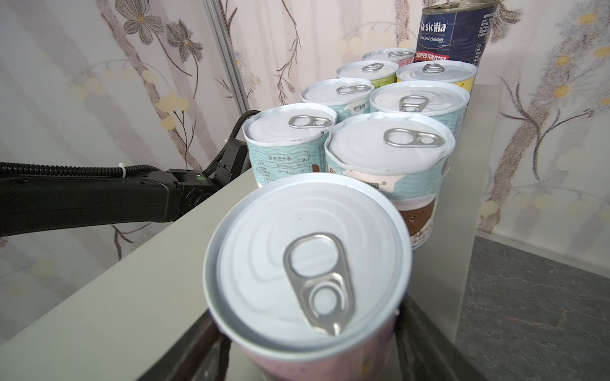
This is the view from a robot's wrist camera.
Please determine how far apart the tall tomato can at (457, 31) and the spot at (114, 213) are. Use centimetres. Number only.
44.8

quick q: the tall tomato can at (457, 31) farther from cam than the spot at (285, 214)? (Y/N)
Y

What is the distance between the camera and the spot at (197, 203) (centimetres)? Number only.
32.8

